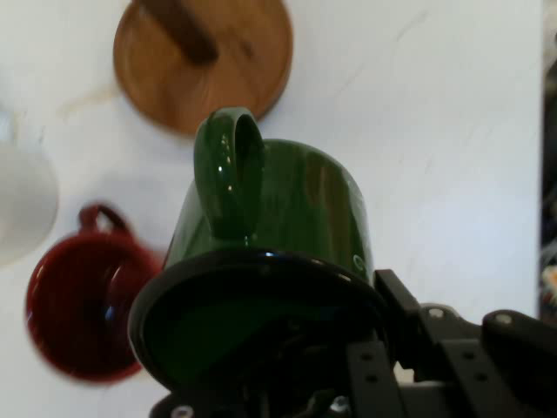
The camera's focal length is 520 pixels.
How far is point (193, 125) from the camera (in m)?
0.423
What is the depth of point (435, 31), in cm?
40.4
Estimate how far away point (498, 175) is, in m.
0.376
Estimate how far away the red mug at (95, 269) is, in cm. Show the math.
Physical size ≈ 12.3 cm
Opposite edges: (73, 378), (108, 206)
Apparent size = sqrt((108 - 73)^2 + (378 - 206)^2) = 176 px
Depth = focal length * physical size / apparent size = 520 * 12.3 / 176 = 36.3 cm
